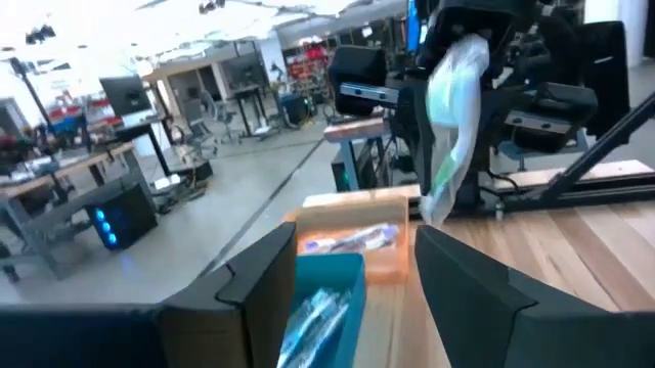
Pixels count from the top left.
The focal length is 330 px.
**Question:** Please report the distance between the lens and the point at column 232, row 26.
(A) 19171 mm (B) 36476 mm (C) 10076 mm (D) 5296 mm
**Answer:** D

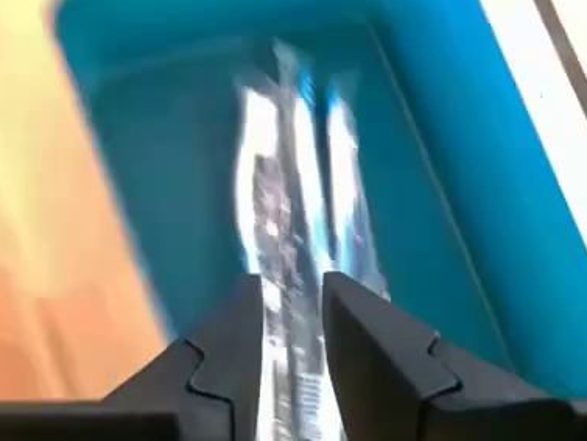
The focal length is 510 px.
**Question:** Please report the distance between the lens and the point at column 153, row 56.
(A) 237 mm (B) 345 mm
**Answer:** A

